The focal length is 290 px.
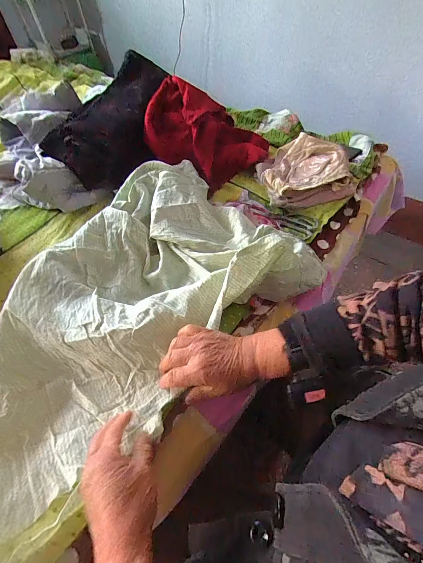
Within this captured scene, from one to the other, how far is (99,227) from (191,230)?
0.172m

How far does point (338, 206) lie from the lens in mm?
656

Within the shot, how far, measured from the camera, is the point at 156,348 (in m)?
0.432

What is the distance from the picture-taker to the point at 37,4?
177.8 centimetres

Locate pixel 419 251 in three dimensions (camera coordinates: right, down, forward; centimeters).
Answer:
(89.1, -12.8, 123.0)

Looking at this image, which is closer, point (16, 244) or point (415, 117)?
point (16, 244)

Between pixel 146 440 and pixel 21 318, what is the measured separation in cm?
25.8

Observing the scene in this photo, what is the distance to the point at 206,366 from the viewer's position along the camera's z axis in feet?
1.190

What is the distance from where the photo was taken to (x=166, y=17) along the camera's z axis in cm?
154.4

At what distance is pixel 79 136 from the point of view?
0.691 meters

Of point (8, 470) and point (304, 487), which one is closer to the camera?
point (304, 487)

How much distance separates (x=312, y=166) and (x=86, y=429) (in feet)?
2.216

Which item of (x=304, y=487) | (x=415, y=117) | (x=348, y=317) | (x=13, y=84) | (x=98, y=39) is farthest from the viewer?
(x=98, y=39)

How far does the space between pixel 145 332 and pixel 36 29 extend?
225.9cm

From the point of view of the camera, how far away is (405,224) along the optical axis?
1192 millimetres

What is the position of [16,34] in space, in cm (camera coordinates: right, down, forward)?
(-118.5, -149.9, 174.2)

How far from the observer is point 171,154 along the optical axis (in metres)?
0.714

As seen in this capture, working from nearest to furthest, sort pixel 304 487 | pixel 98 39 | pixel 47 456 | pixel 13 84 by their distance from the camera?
pixel 304 487, pixel 47 456, pixel 13 84, pixel 98 39

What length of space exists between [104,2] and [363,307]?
2.355 meters

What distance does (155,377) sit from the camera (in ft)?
1.394

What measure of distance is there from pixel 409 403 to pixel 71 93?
3.437ft

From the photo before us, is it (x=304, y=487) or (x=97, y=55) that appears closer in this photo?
(x=304, y=487)

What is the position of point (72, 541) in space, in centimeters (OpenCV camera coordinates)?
(-16.0, 29.9, 32.9)
